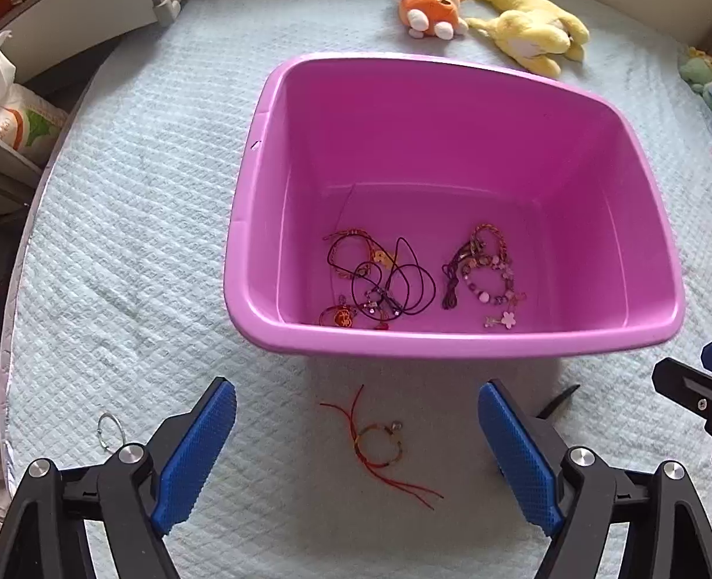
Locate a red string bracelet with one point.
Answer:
(381,445)

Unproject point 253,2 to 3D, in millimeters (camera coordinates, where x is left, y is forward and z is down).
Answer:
(228, 577, -634)

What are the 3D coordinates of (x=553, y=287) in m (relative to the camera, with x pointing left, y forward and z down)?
(-0.247, 0.399, -0.002)

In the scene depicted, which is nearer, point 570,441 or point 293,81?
point 293,81

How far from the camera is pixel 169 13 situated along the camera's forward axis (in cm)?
45.6

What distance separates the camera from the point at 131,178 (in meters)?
0.44

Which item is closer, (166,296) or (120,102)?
(166,296)

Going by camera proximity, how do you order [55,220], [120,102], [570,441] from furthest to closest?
1. [120,102]
2. [55,220]
3. [570,441]

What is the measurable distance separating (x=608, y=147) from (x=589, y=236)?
103mm

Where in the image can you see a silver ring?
[107,431]

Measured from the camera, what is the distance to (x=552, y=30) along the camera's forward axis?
0.43 metres

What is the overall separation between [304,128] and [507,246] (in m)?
0.28

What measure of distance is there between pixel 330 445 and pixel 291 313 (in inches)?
5.86

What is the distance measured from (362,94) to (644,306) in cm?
32.7

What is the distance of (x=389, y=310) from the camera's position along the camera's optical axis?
39.0 cm

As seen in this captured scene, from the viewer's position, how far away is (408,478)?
33.8 cm

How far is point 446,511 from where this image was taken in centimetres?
32.6

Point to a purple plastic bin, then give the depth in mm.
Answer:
(265, 131), 240 mm

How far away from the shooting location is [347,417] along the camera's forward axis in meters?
0.36

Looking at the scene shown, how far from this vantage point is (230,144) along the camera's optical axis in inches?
17.76
